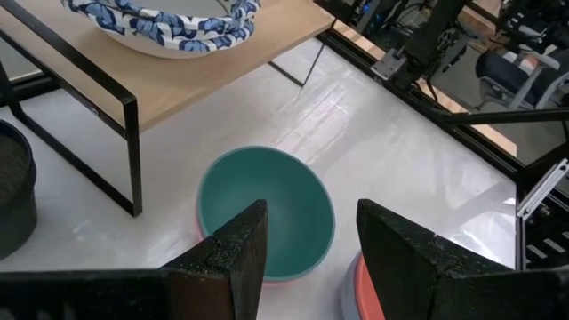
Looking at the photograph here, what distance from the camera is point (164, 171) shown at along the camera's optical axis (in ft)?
1.21

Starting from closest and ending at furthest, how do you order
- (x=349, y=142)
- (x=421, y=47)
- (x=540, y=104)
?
(x=349, y=142) < (x=421, y=47) < (x=540, y=104)

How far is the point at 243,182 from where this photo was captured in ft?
1.10

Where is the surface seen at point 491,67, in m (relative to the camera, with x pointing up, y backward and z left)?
(0.703, -2.091, -1.498)

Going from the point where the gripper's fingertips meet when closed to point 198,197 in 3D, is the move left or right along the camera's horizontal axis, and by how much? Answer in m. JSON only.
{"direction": "left", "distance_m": 0.092}

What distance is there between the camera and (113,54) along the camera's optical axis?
0.844 feet

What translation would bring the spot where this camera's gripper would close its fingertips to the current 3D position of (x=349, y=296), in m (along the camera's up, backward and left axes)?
(-0.119, -0.187, -0.055)

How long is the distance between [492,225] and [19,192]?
0.70 metres

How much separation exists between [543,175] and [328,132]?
49.2cm

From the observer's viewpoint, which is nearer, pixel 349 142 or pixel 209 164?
pixel 209 164

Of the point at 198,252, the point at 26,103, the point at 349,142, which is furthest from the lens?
the point at 349,142

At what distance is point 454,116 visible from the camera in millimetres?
679

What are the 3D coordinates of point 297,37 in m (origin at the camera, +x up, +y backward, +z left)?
(0.176, -0.404, -0.015)

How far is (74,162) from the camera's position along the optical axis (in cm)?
33.0

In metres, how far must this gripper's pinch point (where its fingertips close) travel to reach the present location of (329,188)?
0.35

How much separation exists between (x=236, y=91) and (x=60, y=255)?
345 millimetres

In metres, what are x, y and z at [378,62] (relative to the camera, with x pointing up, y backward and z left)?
(0.256, -0.734, -0.233)

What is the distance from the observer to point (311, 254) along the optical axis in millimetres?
303

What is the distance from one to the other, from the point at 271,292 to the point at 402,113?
0.53m

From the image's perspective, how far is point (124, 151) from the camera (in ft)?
1.20

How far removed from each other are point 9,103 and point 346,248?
45.0 cm

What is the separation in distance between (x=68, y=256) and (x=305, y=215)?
0.25 metres

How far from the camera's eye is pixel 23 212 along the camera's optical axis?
239 mm

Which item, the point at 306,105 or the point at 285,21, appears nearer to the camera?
the point at 285,21

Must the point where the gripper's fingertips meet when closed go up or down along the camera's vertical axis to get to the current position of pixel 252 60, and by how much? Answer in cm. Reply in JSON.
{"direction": "up", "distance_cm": 13.8}

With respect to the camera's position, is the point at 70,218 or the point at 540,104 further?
the point at 540,104

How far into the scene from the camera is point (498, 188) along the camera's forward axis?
63.7cm
